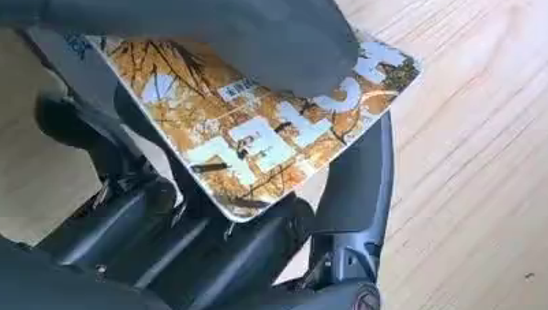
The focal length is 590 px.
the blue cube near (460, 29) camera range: not in view
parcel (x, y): can't see any parcel
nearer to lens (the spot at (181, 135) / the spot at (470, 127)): the spot at (181, 135)
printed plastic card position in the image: (269, 126)
